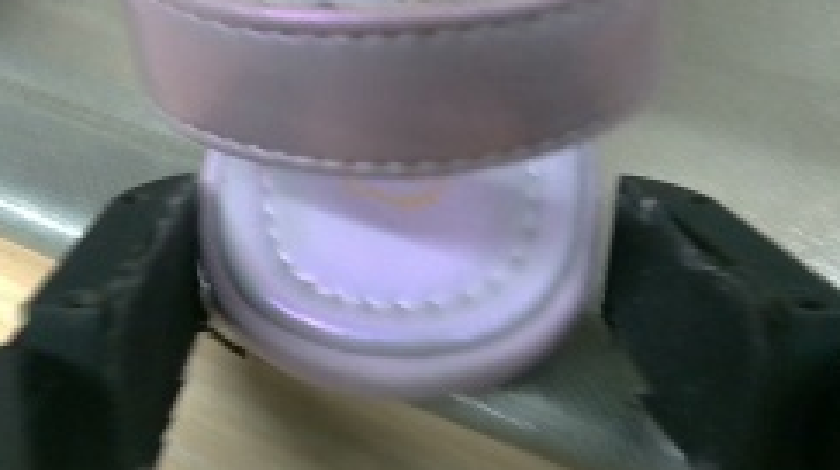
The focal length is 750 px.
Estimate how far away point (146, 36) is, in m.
0.070
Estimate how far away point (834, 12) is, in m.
0.135
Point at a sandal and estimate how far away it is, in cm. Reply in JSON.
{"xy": [395, 81], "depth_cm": 6.2}
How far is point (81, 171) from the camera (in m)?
0.124
